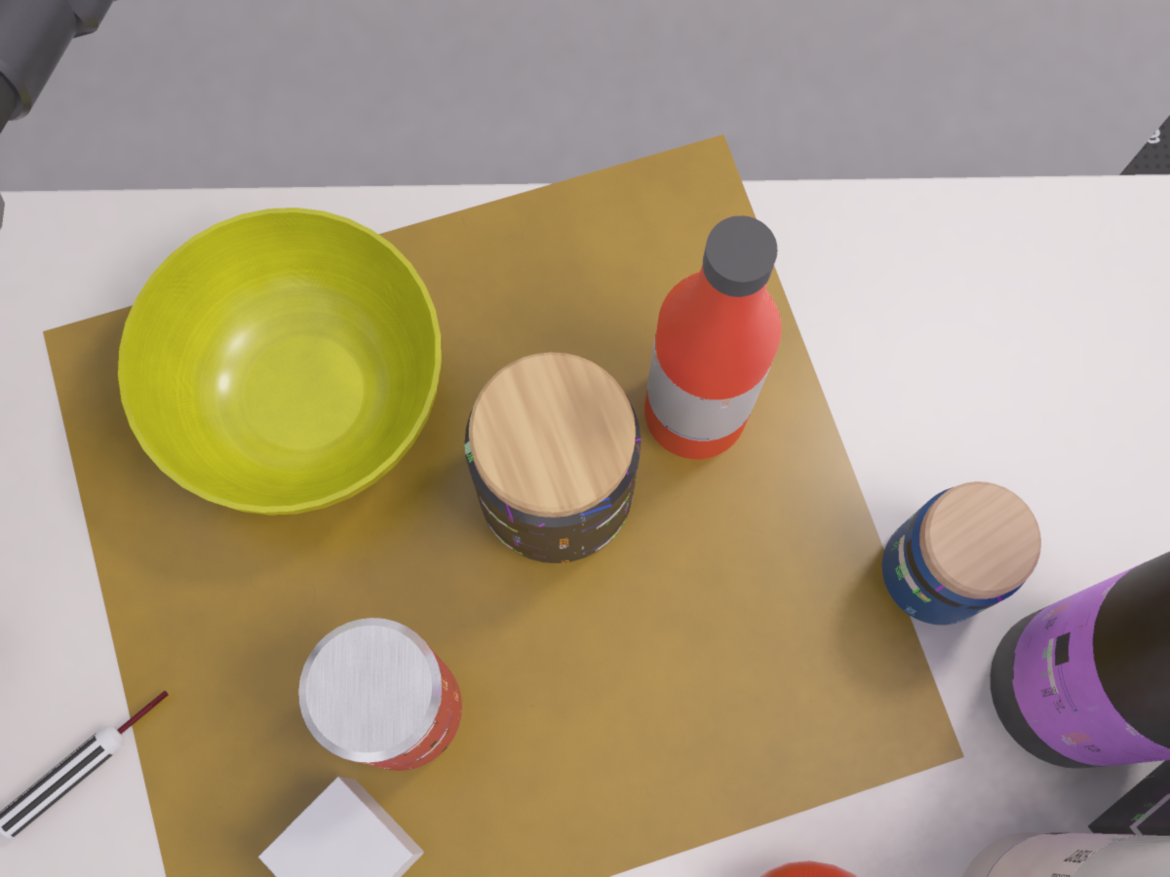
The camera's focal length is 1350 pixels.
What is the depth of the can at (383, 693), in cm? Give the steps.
Actual size ≈ 6.4 cm
Edges: (328, 749), (430, 647)
Size in the image = √((430 - 328)² + (749 - 647)²) = 144 px
Distance = focal length · actual size / size in the image = 1350 · 6.4 / 144 = 60.0 cm
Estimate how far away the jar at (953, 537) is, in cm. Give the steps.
Actual size ≈ 6.3 cm
Edges: (932, 497), (989, 607)
Size in the image = √((989 - 932)² + (607 - 497)²) = 124 px
Distance = focal length · actual size / size in the image = 1350 · 6.3 / 124 = 68.6 cm
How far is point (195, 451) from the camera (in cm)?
75.0
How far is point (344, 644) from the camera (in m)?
0.626
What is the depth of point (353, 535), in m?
0.765
